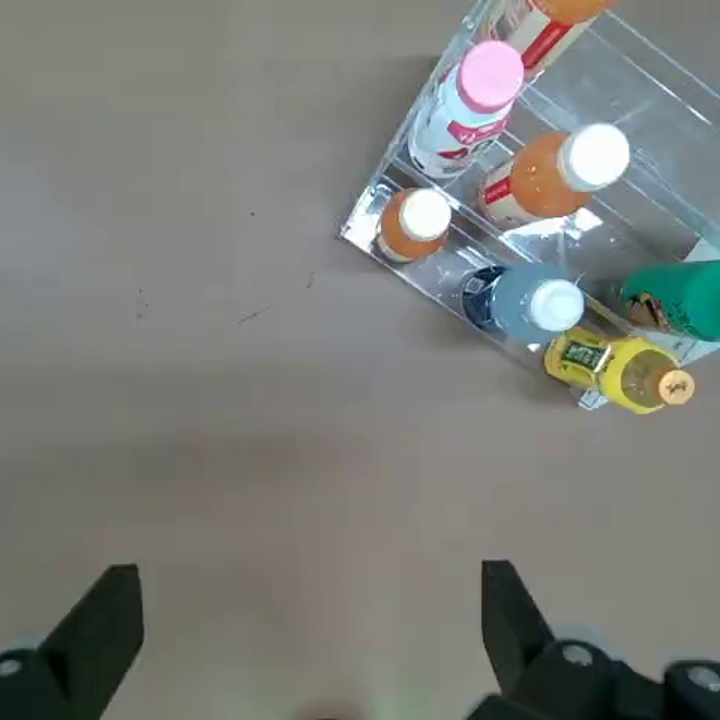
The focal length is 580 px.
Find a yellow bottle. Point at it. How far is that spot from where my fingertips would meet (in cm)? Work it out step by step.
Where the fingertips would meet: pixel (316, 566), depth ≈ 15.6 cm
Yellow bottle: pixel (632, 371), depth ≈ 49.3 cm
Forward = object depth - fingertip depth = 49.3 - 15.6 = 33.7 cm
Right of the fingertips ≈ 25.1 cm
Down from the fingertips ≈ -4.7 cm
Distance = sqrt(forward^2 + right^2 + down^2) = sqrt(33.7^2 + 25.1^2 + (-4.7)^2) = 42.3 cm
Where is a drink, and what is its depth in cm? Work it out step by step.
Position in the image: (551, 179)
Edges: (529, 143), (580, 208)
Size in the image = sqrt((580 - 529)^2 + (208 - 143)^2) = 83 px
True size ≈ 6.1 cm
Depth = focal length * true size / size in the image = 580 * 6.1 / 83 = 42.6 cm
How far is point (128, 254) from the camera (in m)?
0.655
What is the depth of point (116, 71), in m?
0.629
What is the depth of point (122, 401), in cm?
67.7
